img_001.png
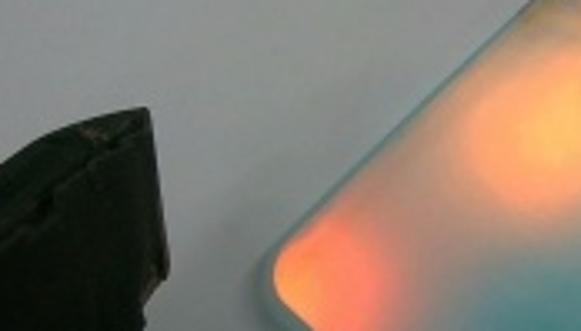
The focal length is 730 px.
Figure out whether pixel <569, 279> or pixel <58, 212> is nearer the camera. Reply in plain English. Between pixel <58, 212> and pixel <569, 279>, the one closer to the camera is pixel <58, 212>.
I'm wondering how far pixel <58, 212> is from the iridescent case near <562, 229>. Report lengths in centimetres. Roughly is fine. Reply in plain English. Measured in 3D, the distance from the iridescent case near <562, 229> to pixel <58, 212> is 12 centimeters.
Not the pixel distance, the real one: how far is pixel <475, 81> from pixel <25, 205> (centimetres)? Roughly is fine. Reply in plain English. The real-world distance between pixel <475, 81> and pixel <25, 205> is approximately 13 centimeters.
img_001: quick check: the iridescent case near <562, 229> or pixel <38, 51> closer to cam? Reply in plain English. The nearer to the camera, of the iridescent case near <562, 229> and pixel <38, 51>, is the iridescent case near <562, 229>.
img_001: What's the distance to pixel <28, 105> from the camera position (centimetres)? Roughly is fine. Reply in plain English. The z-distance from the camera to pixel <28, 105> is 20 centimeters.
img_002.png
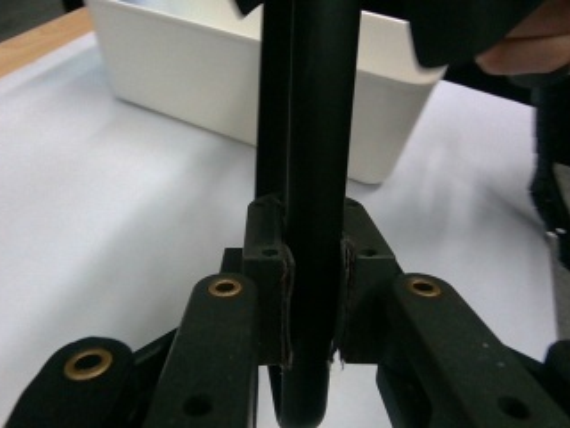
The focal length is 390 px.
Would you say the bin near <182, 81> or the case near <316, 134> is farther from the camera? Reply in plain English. Seen from the camera, of the bin near <182, 81> and the case near <316, 134> the further one is the bin.
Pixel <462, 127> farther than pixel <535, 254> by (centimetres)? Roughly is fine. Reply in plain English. Seen from the camera, pixel <462, 127> lies further off than pixel <535, 254> by about 10 centimeters.
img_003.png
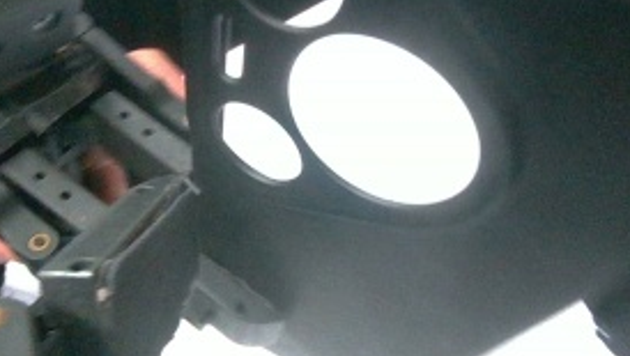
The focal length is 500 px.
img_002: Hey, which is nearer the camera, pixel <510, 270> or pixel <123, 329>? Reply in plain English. Weighing pixel <510, 270> against pixel <123, 329> for camera distance, the nearer is pixel <123, 329>.
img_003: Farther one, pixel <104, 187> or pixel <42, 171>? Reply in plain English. Seen from the camera, of pixel <104, 187> and pixel <42, 171> the further one is pixel <104, 187>.
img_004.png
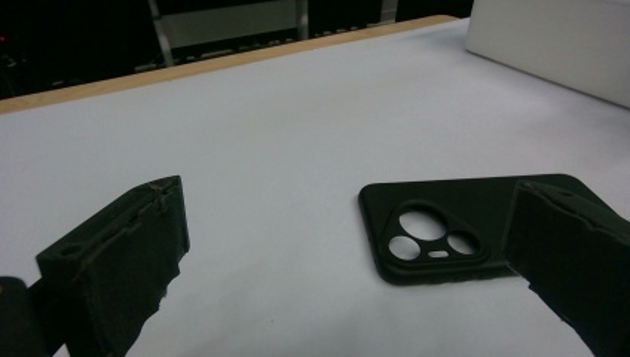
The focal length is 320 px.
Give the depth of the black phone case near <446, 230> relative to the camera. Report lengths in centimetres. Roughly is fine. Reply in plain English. The black phone case near <446, 230> is at a depth of 20 centimeters.
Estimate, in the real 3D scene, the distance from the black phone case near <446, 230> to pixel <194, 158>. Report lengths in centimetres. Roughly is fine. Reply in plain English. Between the black phone case near <446, 230> and pixel <194, 158>, the distance is 20 centimeters.
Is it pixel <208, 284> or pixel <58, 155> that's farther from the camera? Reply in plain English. As for pixel <208, 284> and pixel <58, 155>, the farther away is pixel <58, 155>.
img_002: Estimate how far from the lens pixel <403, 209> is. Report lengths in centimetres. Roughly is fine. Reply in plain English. The depth of pixel <403, 209> is 30 centimeters.
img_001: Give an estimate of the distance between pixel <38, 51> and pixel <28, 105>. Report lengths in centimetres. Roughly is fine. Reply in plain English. A string stretched from pixel <38, 51> to pixel <28, 105> would measure 2 centimeters.
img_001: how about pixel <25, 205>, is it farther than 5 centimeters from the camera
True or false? true
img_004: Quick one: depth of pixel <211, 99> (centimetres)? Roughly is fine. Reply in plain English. Pixel <211, 99> is at a depth of 35 centimeters.
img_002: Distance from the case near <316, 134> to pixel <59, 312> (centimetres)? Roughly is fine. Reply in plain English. Pixel <59, 312> and the case near <316, 134> are 20 centimeters apart.
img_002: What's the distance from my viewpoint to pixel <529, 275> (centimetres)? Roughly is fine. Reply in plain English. Pixel <529, 275> sits 27 centimeters from the camera.
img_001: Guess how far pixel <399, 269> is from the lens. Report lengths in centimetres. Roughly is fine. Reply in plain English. By my estimate, pixel <399, 269> is 16 centimeters from the camera.
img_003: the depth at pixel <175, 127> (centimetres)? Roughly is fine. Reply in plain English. Pixel <175, 127> has a depth from the camera of 18 centimeters.
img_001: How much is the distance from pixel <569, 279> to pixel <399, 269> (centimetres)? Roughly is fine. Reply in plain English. The real-world distance between pixel <569, 279> and pixel <399, 269> is approximately 4 centimeters.
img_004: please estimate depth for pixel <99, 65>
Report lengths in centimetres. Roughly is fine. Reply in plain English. The distance between the camera and pixel <99, 65> comes out to 151 centimeters.
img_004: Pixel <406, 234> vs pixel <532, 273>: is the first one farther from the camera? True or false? true
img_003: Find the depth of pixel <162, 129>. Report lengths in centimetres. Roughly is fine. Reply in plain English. The camera depth at pixel <162, 129> is 17 centimeters.
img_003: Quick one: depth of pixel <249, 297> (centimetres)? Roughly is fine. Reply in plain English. Looking through the camera, pixel <249, 297> is about 15 centimeters away.
